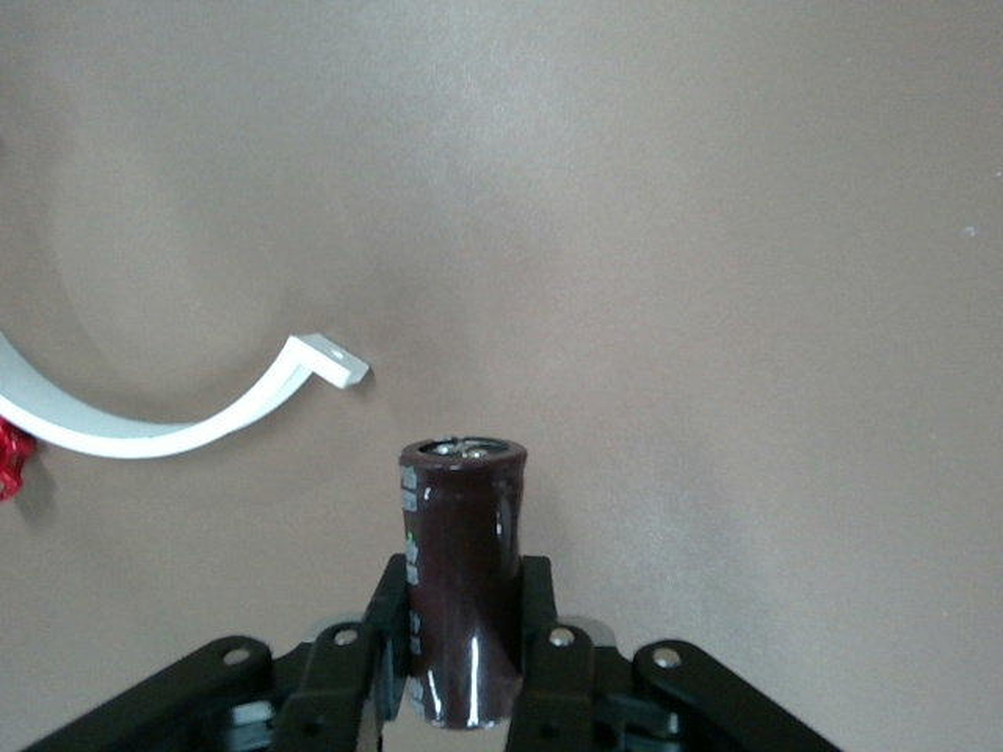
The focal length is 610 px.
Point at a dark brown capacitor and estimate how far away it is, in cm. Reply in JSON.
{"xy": [463, 582], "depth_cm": 12.9}
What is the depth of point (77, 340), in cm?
24.7
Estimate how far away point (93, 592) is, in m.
0.264
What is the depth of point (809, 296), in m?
0.231
